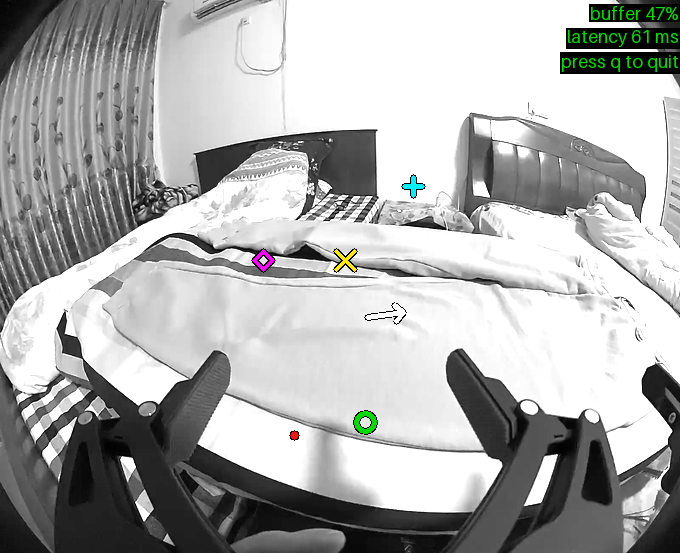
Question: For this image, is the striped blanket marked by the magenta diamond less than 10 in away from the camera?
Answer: Nope

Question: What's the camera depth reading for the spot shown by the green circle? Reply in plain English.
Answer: Around 7.1 in.

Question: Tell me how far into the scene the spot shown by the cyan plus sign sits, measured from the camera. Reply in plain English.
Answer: It's 62.5 in away.

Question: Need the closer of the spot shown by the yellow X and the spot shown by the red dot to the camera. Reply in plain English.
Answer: I'd say the spot shown by the red dot.

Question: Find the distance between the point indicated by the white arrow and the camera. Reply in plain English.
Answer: The point indicated by the white arrow sits about 11.8 in away.

